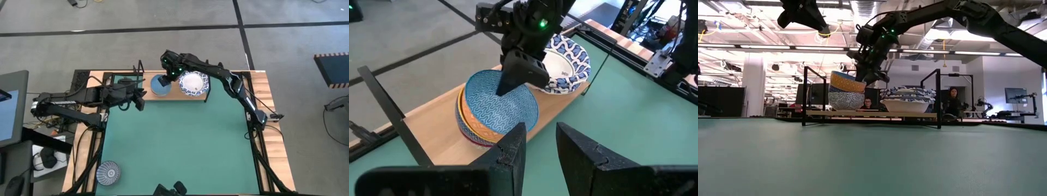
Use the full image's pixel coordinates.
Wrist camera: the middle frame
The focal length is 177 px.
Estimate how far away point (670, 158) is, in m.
0.424
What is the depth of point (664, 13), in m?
2.549
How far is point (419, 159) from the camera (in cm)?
18.1
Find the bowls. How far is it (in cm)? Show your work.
Position in the image: (497, 106)
Endpoints: (466, 83), (535, 124)
Apparent size = √((535 − 466)² + (124 − 83)²) = 80 px
True size ≈ 12.7 cm
Distance = focal length × true size / apparent size = 177 × 12.7 / 80 = 28.1 cm
